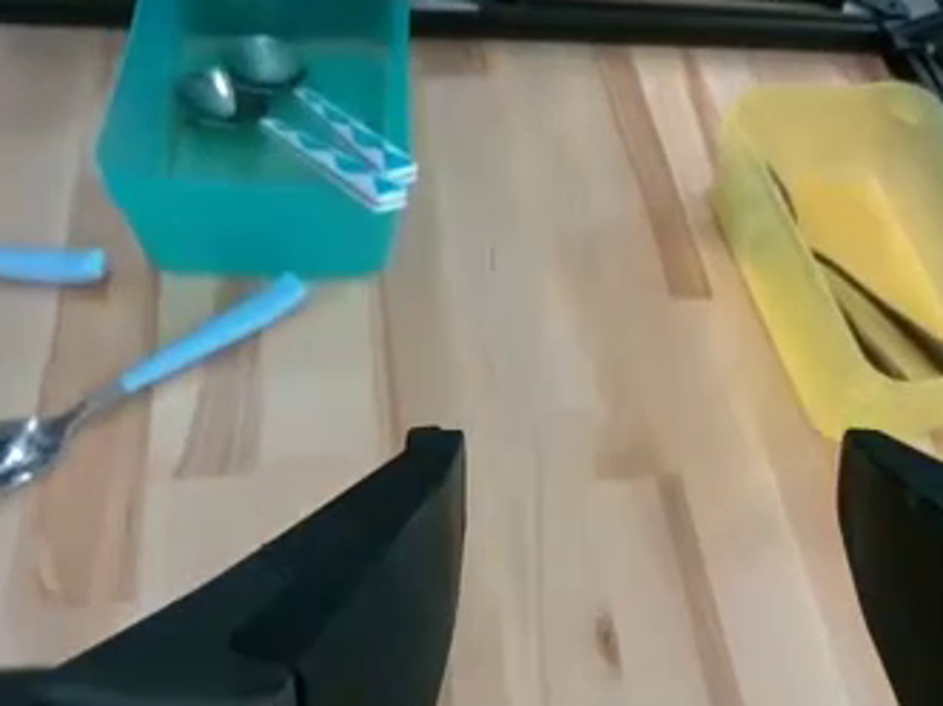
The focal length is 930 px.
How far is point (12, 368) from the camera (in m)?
0.379
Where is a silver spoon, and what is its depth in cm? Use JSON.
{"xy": [1, 456], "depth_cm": 34.9}
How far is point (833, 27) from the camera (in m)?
0.618
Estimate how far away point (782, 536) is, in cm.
40.2
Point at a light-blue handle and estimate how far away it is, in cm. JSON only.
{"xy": [272, 303], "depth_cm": 41.4}
